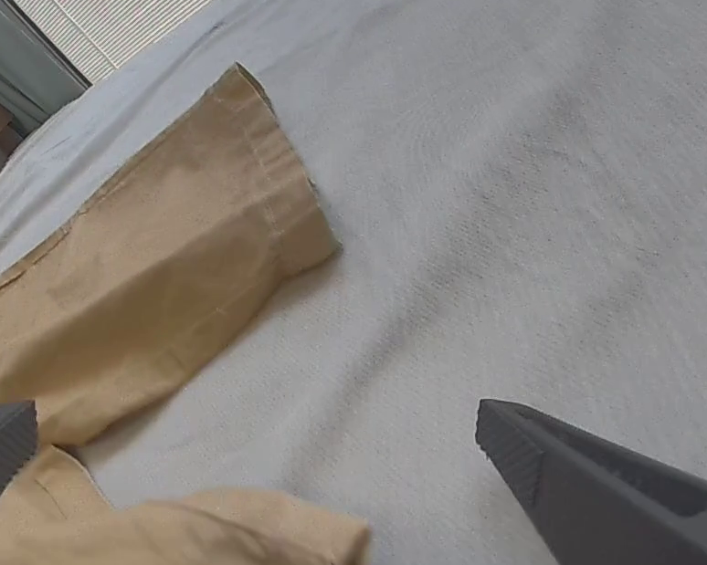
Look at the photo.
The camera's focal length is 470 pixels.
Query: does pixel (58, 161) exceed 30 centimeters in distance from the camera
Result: Yes
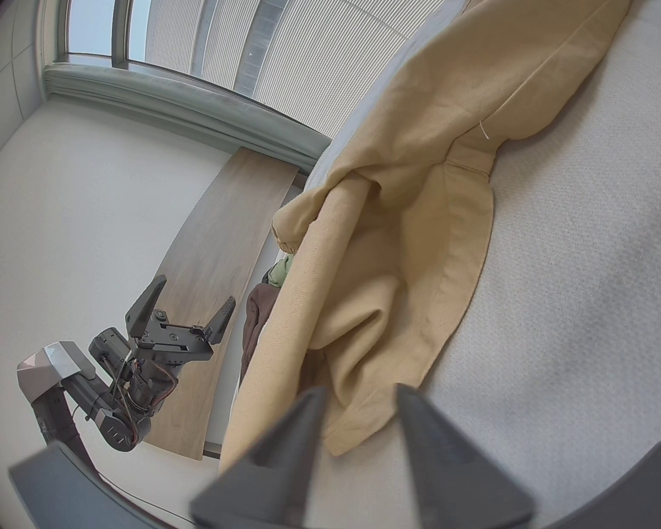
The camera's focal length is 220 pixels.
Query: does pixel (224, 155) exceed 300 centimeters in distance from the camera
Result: No
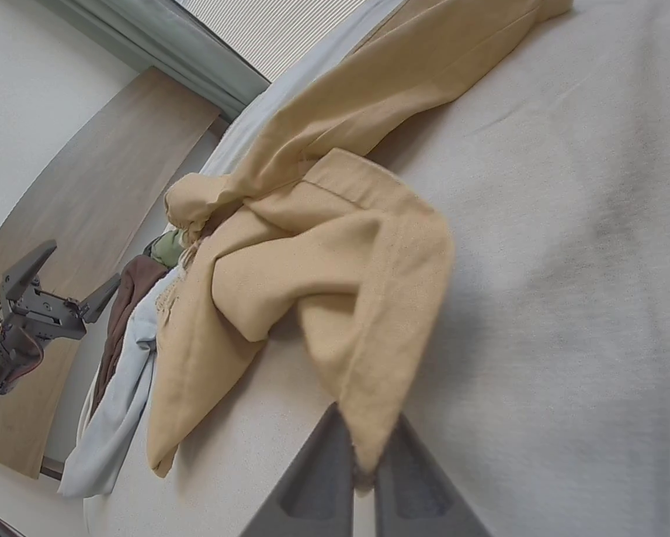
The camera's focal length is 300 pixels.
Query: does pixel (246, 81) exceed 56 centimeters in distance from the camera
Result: Yes
